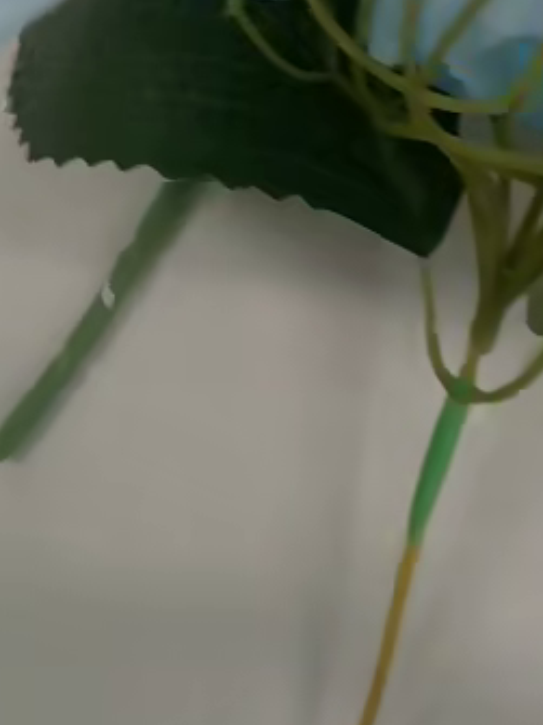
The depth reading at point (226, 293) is 183 mm.
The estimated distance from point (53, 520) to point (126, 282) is 62 mm.
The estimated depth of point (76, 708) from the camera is 225 mm.
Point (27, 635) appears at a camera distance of 222 mm.
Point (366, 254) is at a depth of 172 mm.
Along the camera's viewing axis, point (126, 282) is 187 mm out.
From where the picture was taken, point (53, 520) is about 210 mm away.
